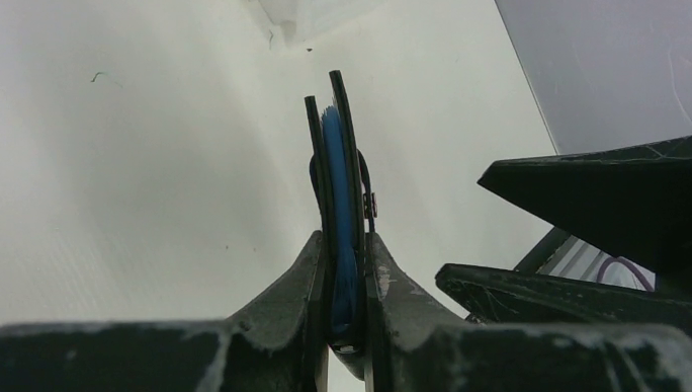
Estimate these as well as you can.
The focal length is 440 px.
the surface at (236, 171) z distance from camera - 31.7 centimetres
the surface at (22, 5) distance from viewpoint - 25.5 centimetres
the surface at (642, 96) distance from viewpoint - 57.1 centimetres
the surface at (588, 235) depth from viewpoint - 16.9 centimetres
